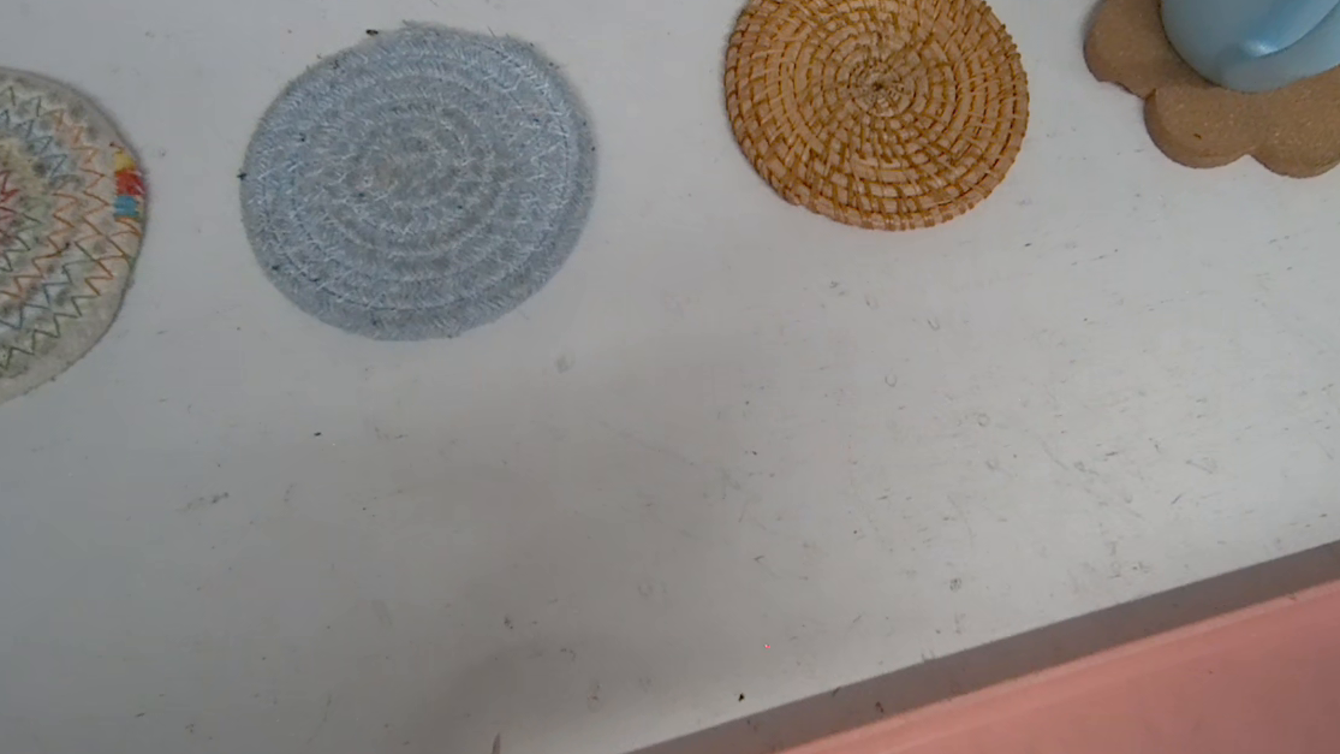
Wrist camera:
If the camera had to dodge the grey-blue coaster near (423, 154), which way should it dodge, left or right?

right

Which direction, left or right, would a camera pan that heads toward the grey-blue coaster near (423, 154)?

left

